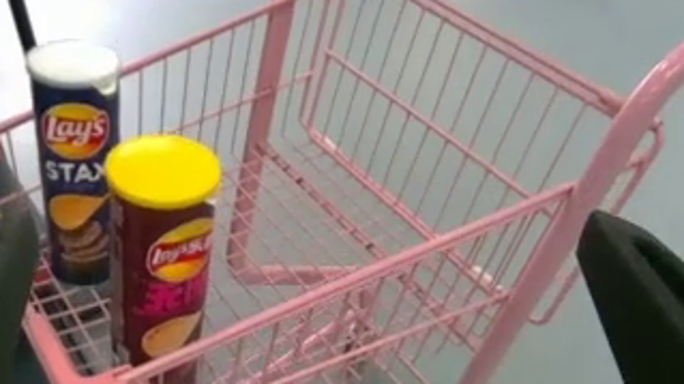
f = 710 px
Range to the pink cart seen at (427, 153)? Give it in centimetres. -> The camera is 176 cm from the pink cart seen at (427, 153).
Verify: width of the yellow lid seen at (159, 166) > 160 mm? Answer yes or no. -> No
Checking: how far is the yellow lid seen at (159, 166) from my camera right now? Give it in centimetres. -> I'd say 42 cm.
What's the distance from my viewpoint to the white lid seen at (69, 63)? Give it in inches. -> Roughly 20 in.
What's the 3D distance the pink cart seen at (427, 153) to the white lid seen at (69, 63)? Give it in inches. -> Just about 54 in.
